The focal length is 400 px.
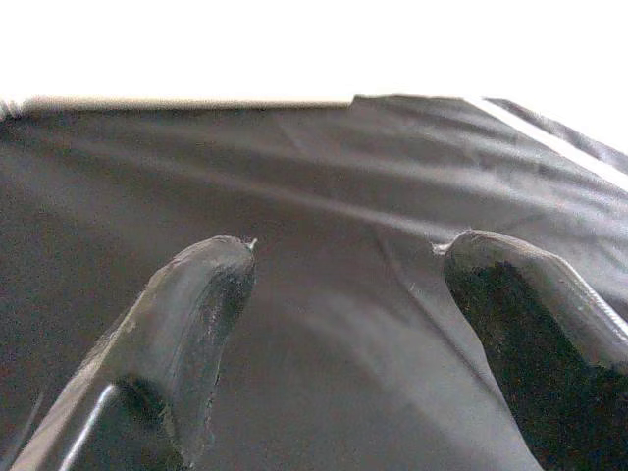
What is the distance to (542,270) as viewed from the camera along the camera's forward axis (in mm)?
69

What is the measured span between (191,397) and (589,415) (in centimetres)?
6.1

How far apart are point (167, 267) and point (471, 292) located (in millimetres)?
64

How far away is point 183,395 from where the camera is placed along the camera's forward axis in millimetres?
62

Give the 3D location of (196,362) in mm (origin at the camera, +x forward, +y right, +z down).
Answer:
(66, -20, 21)

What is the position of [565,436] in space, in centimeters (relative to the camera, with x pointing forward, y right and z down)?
(6.2, 3.9, 3.2)

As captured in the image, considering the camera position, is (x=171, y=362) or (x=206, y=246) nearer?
(x=171, y=362)

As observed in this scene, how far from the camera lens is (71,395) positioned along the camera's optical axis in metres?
0.053

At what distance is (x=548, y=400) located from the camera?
65 mm

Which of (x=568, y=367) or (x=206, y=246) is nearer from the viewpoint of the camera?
(x=568, y=367)

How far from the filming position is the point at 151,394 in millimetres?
57

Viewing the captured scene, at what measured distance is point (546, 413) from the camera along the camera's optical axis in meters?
0.066

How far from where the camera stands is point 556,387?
0.063m

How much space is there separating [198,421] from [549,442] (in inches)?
2.32

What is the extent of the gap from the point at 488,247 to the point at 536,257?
1.1 cm

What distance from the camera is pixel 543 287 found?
0.067m

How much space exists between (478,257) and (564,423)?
3.3 cm

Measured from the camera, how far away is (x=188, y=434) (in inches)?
2.53

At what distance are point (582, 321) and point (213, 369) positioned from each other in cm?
6.3

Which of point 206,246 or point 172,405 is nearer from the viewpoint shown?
point 172,405

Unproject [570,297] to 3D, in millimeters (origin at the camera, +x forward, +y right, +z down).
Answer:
(64, 41, 10)
